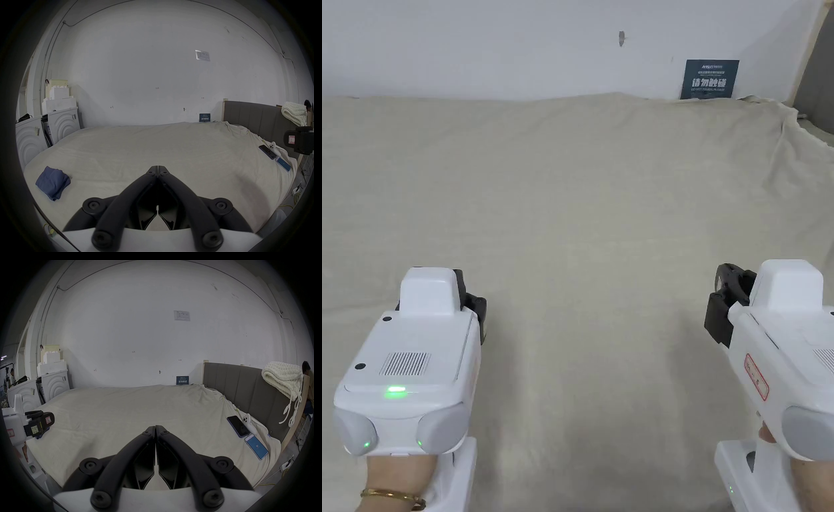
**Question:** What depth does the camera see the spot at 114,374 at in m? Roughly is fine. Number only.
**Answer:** 1.22

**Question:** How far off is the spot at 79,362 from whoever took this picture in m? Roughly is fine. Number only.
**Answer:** 1.16

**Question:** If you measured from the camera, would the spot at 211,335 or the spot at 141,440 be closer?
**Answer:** spot at 141,440

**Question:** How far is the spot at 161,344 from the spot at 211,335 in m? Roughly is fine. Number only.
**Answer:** 0.75

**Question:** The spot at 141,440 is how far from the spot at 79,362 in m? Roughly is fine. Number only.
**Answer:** 1.75

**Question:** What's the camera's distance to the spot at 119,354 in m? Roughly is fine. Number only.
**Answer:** 1.15

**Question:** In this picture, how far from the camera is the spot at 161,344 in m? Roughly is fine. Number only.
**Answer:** 1.11

